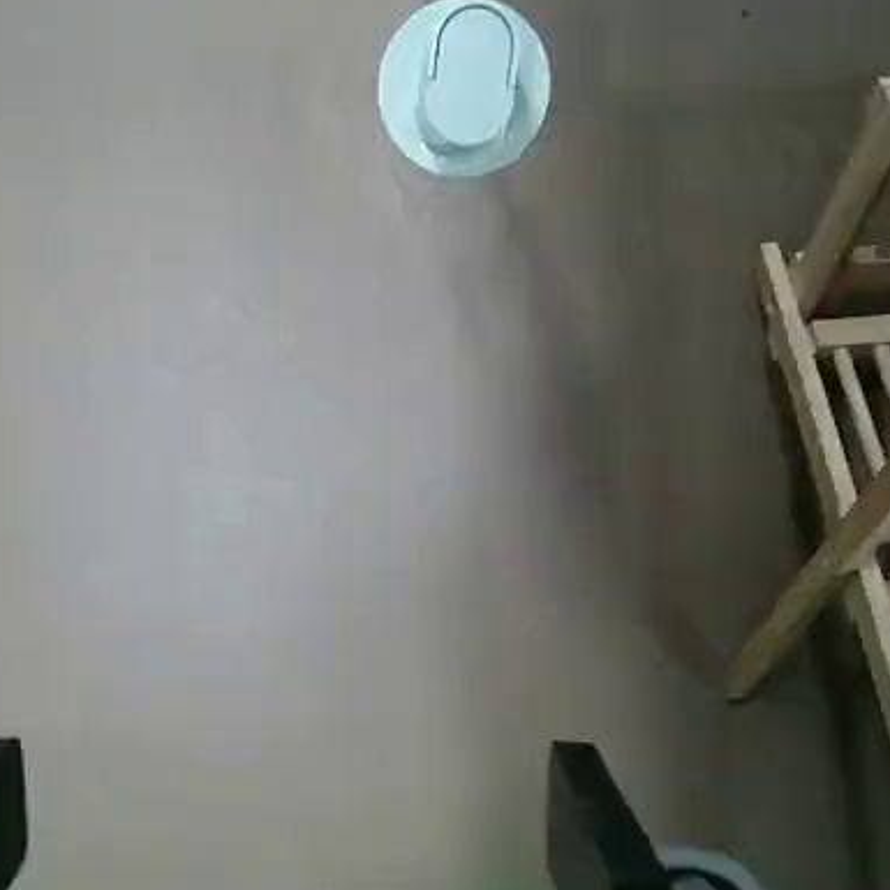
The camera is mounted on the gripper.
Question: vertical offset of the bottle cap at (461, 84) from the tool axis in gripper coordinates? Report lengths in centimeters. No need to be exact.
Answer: Up 16 centimeters

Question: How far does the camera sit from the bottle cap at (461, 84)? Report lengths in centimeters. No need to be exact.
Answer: Roughly 29 centimeters

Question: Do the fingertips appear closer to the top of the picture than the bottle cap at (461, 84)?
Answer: No

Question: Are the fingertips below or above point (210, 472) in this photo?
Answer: Below

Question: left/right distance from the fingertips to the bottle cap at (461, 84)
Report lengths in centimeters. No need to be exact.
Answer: Right 5 centimeters

